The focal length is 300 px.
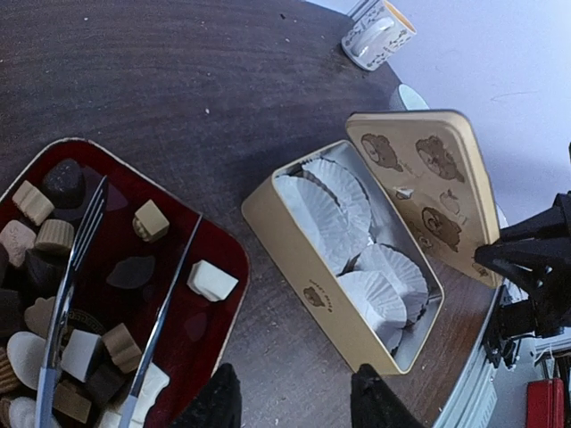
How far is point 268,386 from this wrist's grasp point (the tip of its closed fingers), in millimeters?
123

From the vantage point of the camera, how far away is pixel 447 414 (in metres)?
0.290

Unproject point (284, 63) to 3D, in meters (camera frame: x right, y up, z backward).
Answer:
(-0.012, 0.210, -0.360)

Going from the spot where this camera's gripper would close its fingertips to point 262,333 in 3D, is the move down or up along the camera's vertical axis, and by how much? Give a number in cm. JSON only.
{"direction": "down", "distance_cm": 2.9}

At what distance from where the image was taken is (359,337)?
0.706ft

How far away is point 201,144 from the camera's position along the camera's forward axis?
0.242 metres

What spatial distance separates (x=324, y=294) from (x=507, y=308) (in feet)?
1.445

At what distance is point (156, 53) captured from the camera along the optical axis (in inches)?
9.78

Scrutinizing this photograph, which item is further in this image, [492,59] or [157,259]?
[492,59]

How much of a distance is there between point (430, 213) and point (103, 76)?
31.4 cm

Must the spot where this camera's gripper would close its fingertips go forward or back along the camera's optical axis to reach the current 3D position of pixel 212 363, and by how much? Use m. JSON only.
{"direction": "forward", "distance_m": 0.070}

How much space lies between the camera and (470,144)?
0.522ft

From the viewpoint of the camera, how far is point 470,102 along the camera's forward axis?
0.566 meters

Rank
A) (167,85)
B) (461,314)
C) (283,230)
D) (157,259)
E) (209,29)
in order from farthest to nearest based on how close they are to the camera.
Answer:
(461,314) → (209,29) → (167,85) → (283,230) → (157,259)

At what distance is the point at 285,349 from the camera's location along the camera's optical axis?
215 millimetres

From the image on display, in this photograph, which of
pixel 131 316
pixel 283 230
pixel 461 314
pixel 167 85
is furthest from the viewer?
pixel 461 314

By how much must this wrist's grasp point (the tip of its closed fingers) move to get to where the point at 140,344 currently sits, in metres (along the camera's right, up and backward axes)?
(-0.095, -0.022, -0.065)

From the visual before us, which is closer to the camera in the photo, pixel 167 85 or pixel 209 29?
pixel 167 85

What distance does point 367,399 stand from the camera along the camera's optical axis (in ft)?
0.243

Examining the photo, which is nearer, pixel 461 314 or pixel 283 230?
pixel 283 230

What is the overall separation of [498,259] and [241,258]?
200 mm

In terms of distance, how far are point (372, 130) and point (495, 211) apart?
0.375ft

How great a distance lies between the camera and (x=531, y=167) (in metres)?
0.510

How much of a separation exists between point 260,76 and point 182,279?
25.0 cm

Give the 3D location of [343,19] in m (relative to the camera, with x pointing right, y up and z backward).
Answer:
(0.115, 0.469, -0.578)

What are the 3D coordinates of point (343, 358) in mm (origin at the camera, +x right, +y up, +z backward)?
(44, -118, -240)

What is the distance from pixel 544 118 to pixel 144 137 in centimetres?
71.1
